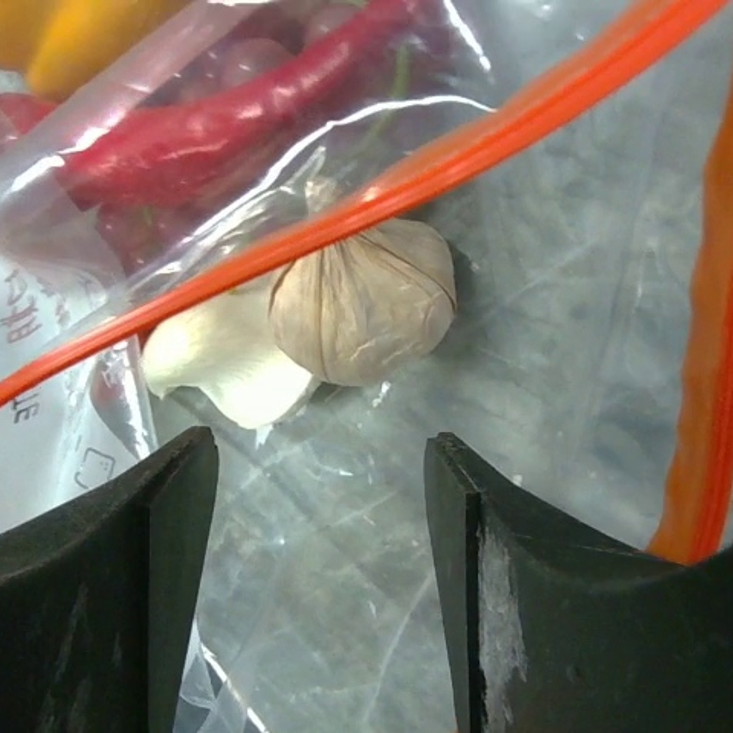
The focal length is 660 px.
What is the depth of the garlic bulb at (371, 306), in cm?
16.9
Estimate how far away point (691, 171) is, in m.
0.141
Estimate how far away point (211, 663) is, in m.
0.287
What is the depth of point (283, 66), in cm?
15.9
